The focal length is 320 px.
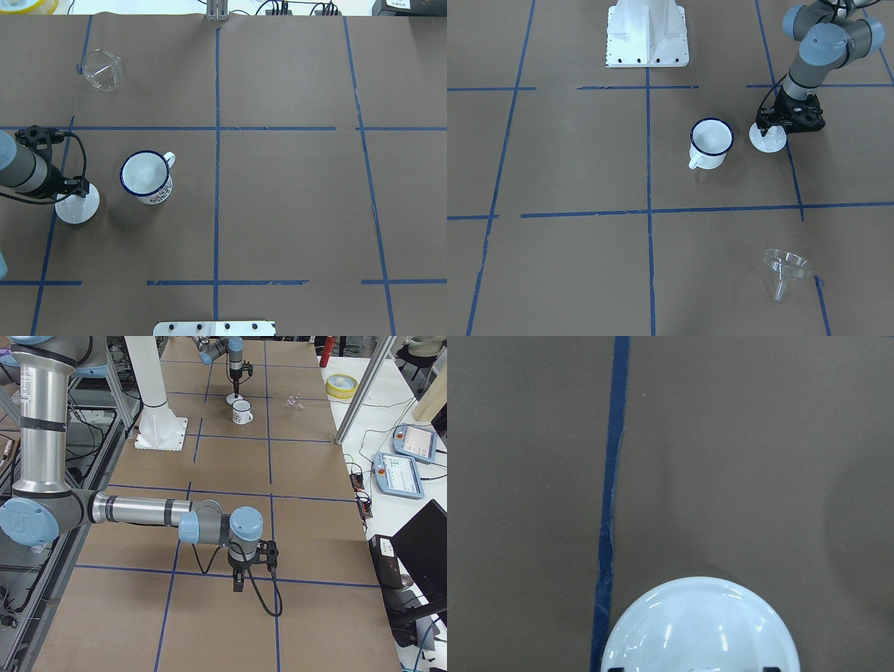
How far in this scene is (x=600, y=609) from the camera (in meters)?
0.190

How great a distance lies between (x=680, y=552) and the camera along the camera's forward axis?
7.48 inches

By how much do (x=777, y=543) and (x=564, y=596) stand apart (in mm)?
129

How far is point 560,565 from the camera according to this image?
0.191m

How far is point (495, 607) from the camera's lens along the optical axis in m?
0.190

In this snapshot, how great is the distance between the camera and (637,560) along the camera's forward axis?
0.190 metres

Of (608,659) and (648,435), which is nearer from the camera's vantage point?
(608,659)

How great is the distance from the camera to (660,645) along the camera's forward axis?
6.87 inches

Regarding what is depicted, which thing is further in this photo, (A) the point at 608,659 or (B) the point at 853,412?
(B) the point at 853,412

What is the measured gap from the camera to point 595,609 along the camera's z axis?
0.190 metres

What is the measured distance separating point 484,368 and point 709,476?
0.151 meters

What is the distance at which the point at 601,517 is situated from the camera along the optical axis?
7.55 inches

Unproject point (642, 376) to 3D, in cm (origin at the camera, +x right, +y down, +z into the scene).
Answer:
(-1.7, -7.7, 19.4)

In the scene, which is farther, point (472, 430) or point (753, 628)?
point (472, 430)

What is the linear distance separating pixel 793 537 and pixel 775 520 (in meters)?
0.015

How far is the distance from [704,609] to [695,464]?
8.2 cm

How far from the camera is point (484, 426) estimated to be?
0.638 feet

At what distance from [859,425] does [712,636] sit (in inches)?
5.89

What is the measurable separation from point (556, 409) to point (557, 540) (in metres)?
0.078

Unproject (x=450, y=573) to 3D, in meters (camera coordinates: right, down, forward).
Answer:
(-0.130, 0.040, 0.191)

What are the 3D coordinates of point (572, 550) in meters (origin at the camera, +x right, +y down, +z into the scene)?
(-0.058, 0.026, 0.191)
